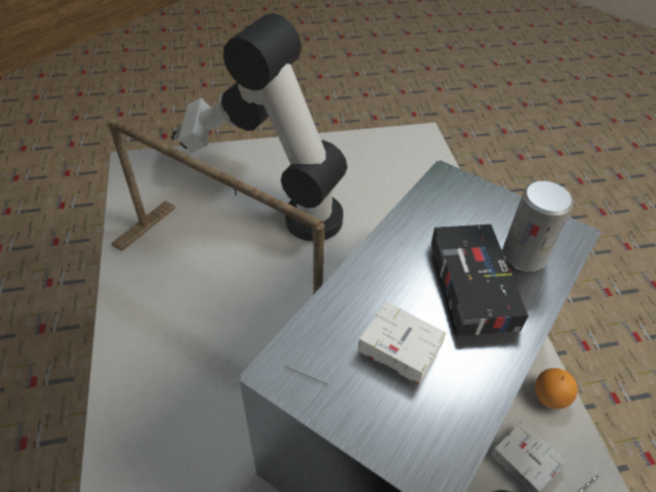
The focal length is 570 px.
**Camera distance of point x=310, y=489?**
Roughly 80.3cm from the viewpoint.

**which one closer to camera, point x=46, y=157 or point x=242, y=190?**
Point x=242, y=190, by the look of it.

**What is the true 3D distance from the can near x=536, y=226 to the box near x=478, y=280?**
10.6cm

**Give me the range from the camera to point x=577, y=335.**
Estimated at 203.6cm.

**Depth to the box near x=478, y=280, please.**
I'd say 76.3cm.

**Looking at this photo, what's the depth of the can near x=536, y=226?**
It's about 75.3cm away.

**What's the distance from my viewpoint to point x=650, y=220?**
244.3cm, roughly.

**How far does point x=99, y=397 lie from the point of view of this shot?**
Around 100.8cm.

